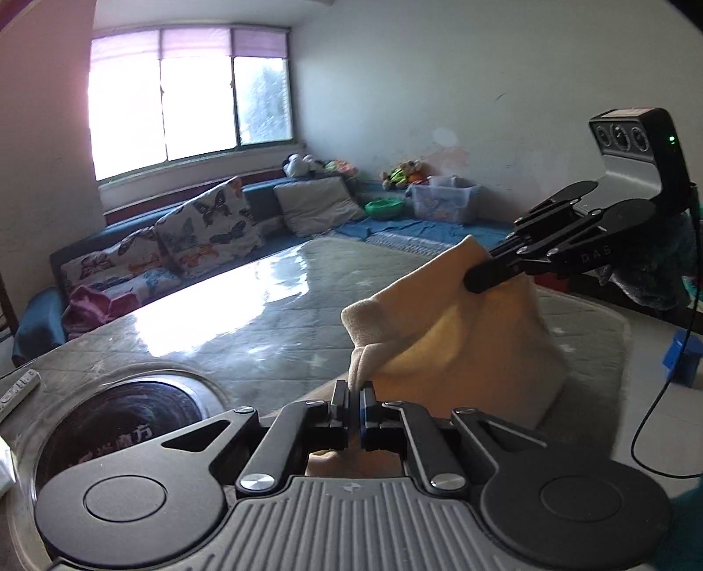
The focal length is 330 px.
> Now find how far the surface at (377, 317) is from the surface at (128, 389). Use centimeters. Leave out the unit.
33.7
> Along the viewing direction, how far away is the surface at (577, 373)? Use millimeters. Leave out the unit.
282
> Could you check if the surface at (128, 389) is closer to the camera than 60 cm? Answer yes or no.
Yes.
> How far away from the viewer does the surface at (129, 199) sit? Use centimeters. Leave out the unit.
194.3
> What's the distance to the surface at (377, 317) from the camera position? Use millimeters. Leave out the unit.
165
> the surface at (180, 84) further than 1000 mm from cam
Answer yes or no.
Yes.
